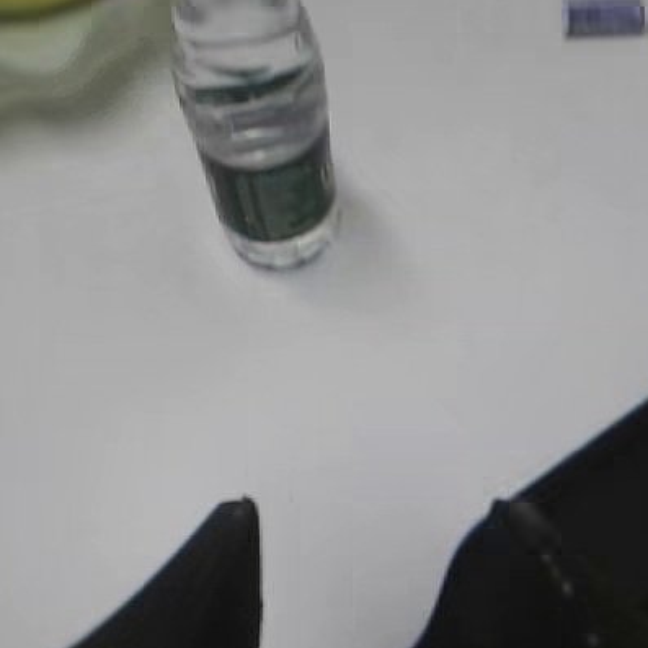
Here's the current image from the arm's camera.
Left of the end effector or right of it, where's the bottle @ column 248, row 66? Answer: Going by the photo, left.
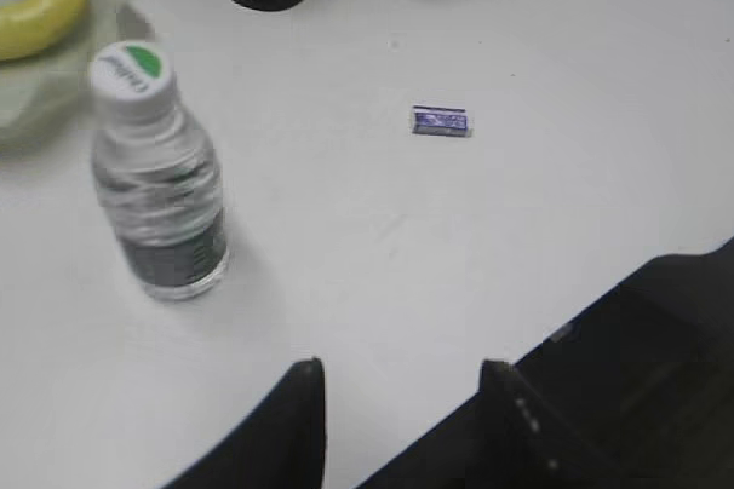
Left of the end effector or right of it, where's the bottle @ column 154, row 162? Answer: Going by the photo, left.
